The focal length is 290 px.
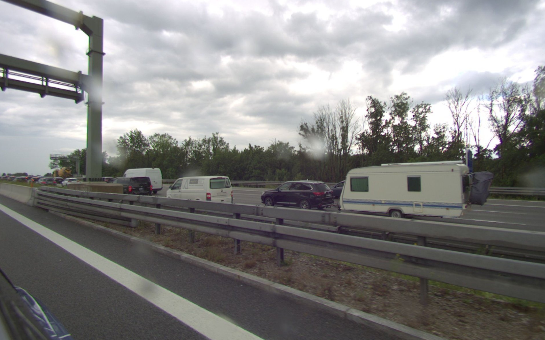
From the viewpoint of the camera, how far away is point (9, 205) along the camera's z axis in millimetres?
13937

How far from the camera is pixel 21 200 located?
1505 centimetres

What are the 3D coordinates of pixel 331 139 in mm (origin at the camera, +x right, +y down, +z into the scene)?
(15368, -7808, 75447)

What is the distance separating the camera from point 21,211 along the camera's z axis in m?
11.6

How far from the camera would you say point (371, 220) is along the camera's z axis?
13.2 m

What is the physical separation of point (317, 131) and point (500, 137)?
37.9 m

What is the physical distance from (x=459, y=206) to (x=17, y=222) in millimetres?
15018

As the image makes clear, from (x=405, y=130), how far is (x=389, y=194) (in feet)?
155

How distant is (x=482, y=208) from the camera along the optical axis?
410 inches

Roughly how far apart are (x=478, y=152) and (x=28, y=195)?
65.9 meters

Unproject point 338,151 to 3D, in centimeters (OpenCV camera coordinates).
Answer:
(1572, -418, 6818)

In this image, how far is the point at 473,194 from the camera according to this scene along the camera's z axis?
10588mm

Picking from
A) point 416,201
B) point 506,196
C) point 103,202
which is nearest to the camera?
point 103,202

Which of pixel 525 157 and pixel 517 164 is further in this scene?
pixel 517 164

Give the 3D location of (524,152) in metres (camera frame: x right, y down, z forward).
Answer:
(33.64, -2.28, 38.72)

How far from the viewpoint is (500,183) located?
11.4m

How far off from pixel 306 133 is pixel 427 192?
50.9 m

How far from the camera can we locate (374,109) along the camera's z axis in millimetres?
63282

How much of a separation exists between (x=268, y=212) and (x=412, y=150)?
54169 millimetres

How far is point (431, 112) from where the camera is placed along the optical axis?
65.7 metres

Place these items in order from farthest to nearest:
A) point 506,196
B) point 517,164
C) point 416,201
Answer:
1. point 517,164
2. point 416,201
3. point 506,196

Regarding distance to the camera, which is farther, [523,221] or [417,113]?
[417,113]

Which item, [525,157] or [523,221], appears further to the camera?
[525,157]
